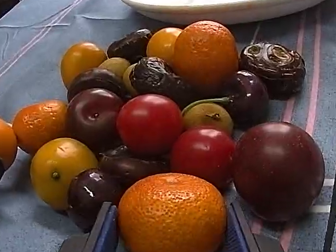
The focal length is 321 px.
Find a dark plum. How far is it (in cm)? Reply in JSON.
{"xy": [278, 172], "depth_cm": 11.4}
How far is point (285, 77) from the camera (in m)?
0.177
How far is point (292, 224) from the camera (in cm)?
12.5
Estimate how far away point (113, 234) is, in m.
0.111
